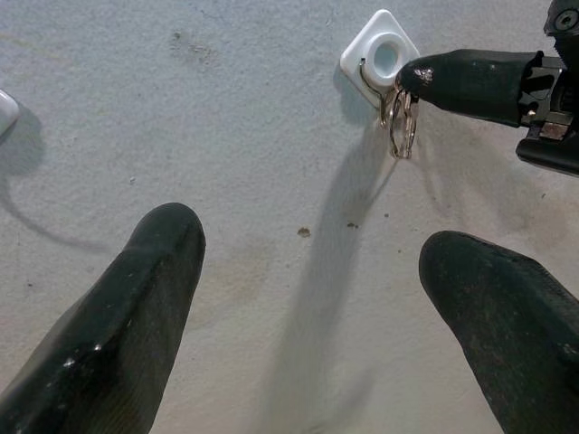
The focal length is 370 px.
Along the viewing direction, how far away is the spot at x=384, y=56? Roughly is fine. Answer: 21 centimeters
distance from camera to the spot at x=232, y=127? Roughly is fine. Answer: 20 centimeters
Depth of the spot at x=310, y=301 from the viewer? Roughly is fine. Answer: 26 centimeters
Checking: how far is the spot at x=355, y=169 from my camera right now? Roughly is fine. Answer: 23 centimeters
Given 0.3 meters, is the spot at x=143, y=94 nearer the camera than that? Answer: yes
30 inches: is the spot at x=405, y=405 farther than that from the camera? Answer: no
